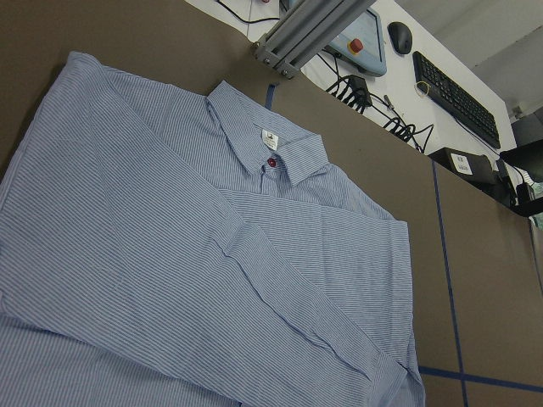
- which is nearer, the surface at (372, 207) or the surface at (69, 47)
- The surface at (69, 47).
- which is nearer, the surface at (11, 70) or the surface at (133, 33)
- The surface at (11, 70).
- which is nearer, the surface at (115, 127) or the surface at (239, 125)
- The surface at (115, 127).
